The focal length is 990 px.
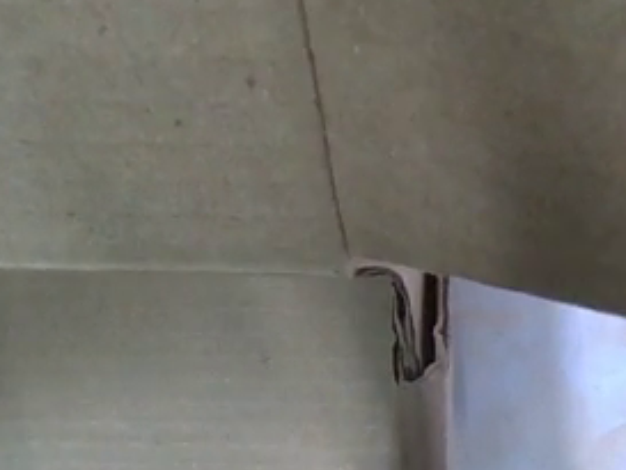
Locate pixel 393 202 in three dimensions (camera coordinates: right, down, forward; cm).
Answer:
(0.9, -0.3, 11.1)

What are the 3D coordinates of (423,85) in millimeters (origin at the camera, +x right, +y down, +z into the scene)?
(12, -15, 104)

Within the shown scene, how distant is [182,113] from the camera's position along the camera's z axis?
0.354 feet

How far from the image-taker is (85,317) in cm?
15.1

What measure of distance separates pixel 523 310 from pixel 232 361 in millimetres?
44

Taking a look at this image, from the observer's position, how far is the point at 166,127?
0.357ft

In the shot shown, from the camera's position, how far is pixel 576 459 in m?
0.152

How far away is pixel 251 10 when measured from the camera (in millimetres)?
102

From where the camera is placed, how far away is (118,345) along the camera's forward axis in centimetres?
15.2

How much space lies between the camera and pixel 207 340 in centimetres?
14.9

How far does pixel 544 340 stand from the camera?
14.9 centimetres

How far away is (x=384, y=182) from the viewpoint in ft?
0.361

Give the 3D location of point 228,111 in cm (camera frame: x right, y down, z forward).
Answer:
(-0.8, -1.2, 10.8)
